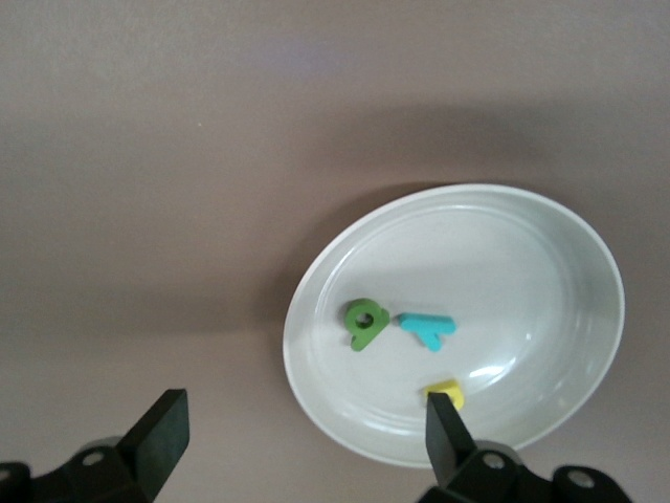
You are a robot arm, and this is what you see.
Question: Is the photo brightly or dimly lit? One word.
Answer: dimly

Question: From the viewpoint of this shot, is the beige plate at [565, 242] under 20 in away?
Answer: Yes

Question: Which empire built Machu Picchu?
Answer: the Inca Empire

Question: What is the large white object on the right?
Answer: a shallow dish or plate

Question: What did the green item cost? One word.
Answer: Unknown

